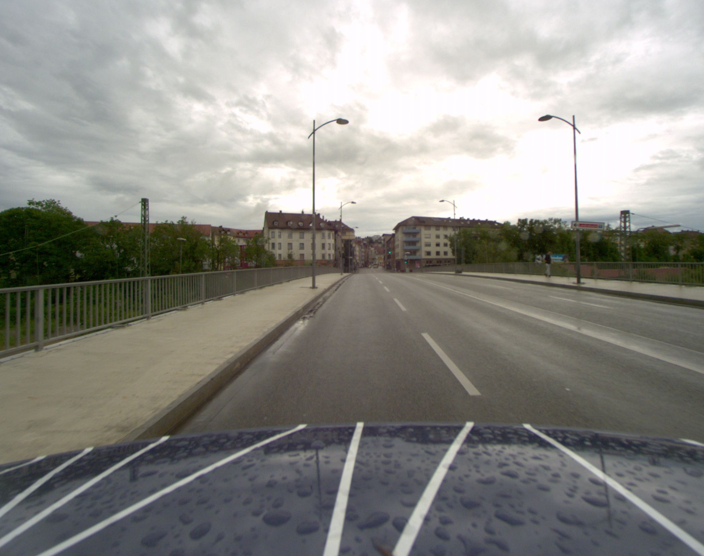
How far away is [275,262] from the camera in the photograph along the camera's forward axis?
79696 mm

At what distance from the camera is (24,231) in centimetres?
5612

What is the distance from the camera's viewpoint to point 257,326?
25.4 ft

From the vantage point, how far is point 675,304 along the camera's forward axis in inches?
409

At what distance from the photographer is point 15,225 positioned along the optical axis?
56.5 m

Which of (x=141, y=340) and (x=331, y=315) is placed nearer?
(x=141, y=340)

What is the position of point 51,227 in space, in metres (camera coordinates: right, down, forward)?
(-52.13, -8.83, 57.58)

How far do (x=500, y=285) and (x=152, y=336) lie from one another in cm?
1732

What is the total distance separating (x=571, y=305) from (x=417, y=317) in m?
5.43

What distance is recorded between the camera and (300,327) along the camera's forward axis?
8205 mm

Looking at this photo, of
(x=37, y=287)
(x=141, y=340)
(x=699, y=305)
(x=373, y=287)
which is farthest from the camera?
(x=37, y=287)

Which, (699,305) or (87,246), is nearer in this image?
(699,305)

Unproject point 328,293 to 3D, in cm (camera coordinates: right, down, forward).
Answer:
(-109, 75, 1592)

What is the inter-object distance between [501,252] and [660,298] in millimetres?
44160

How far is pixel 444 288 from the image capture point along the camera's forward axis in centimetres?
1662

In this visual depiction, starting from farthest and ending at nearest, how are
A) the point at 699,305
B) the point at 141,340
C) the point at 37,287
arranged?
the point at 37,287, the point at 699,305, the point at 141,340

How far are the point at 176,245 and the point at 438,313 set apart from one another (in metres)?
64.6

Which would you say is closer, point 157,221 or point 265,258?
point 157,221

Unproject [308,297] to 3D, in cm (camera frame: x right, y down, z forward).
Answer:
(-176, 78, 1332)

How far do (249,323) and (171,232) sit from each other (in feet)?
232

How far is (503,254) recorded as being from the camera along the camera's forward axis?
51.4 metres

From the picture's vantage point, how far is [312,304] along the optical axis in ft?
38.8

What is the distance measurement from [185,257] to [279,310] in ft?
202
